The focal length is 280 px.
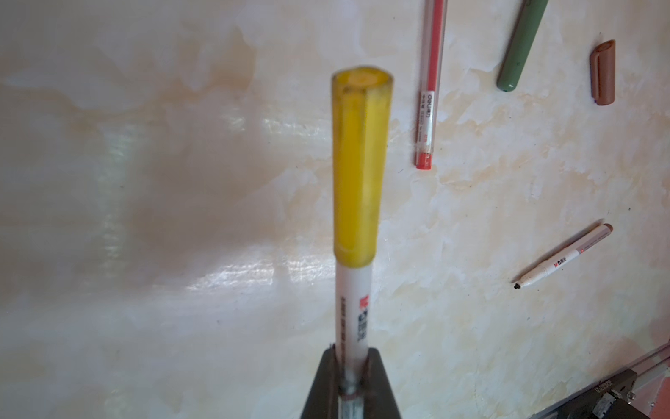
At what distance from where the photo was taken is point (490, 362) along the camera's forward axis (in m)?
0.24

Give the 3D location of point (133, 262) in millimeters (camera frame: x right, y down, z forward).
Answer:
(-78, 19, 116)

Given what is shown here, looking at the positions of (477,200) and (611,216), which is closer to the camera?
(477,200)

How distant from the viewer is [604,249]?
11.10 inches

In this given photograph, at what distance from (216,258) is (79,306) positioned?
0.158 feet

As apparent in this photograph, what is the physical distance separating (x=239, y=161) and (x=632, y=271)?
46.2 cm

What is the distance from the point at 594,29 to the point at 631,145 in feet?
0.42

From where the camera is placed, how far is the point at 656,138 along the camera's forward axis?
0.879 feet

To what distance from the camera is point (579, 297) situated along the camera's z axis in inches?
11.23

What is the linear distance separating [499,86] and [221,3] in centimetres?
15.2

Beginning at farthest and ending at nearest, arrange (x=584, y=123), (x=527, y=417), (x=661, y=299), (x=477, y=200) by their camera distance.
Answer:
(x=661, y=299), (x=527, y=417), (x=584, y=123), (x=477, y=200)

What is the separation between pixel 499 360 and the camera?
9.81 inches

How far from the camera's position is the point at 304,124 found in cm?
12.7

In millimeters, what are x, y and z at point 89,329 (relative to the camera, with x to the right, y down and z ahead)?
(-94, 43, 116)

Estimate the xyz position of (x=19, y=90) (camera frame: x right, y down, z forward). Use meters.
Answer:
(-0.096, -0.034, 0.091)

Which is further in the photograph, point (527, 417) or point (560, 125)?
point (527, 417)

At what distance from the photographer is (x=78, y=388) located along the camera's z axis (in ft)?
0.40

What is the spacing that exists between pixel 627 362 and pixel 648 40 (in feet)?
1.43

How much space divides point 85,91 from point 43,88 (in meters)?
0.01

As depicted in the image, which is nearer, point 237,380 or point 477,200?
point 237,380

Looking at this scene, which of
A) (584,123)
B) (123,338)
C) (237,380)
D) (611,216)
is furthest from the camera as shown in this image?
(611,216)

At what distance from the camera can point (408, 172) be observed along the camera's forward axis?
6.13 inches

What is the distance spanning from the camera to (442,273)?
18.9 cm
